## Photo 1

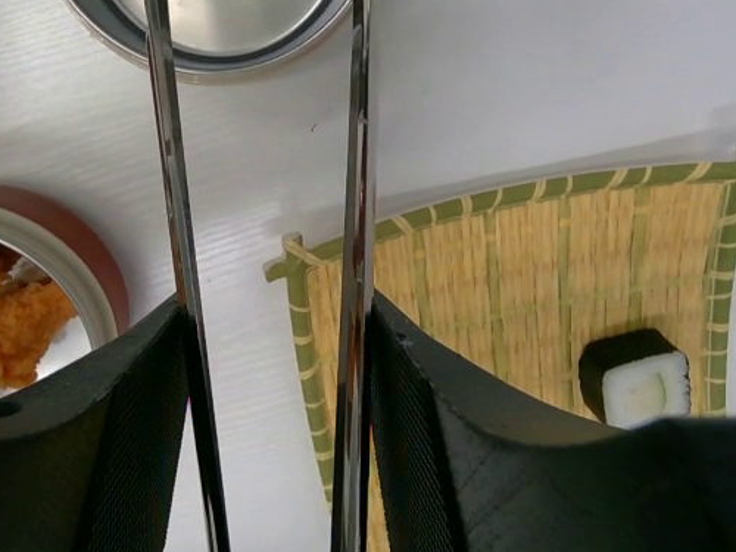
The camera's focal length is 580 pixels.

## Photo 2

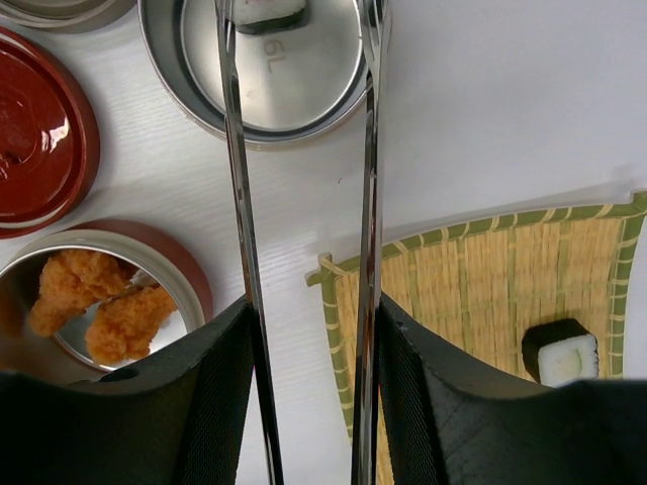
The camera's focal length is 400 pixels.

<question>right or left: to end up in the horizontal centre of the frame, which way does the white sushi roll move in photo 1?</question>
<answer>left</answer>
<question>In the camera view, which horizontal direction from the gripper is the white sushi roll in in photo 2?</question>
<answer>right</answer>
